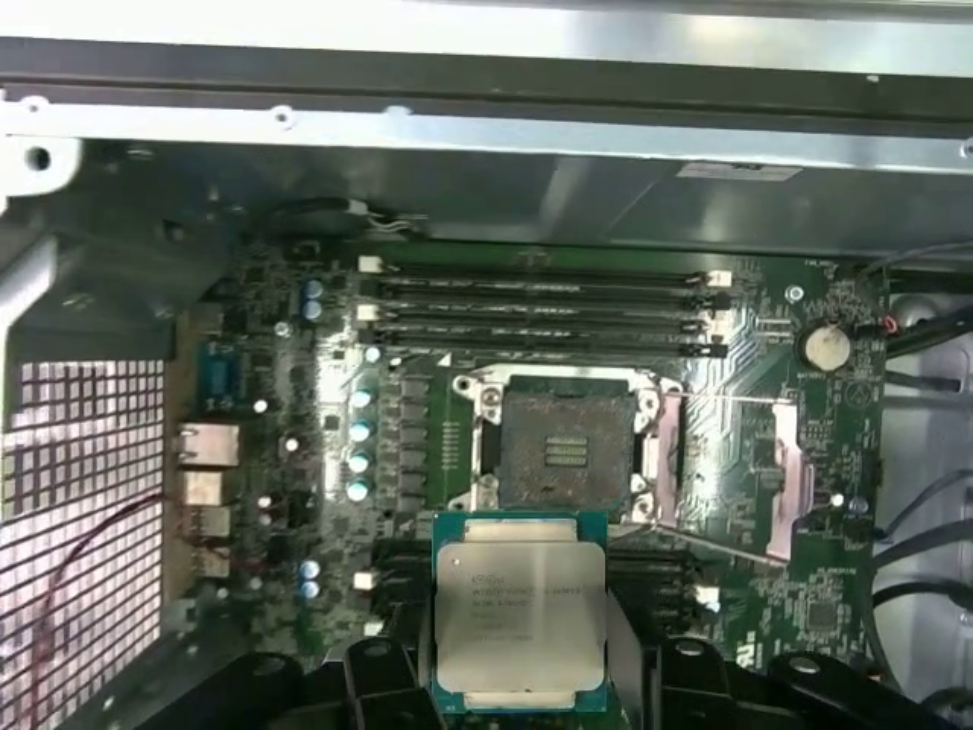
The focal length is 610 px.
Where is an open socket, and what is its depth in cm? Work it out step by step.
Position in the image: (555, 444)
Endpoints: (474, 438), (679, 447)
Apparent size = √((679 − 474)² + (447 − 438)²) = 205 px
Physical size ≈ 9.2 cm
Distance = focal length × physical size ÷ apparent size = 610 × 9.2 ÷ 205 = 27.4 cm
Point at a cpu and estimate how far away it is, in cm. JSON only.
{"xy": [520, 613], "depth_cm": 15.3}
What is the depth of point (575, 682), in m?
0.153
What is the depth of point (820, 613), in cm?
27.7
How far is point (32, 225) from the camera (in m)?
0.132
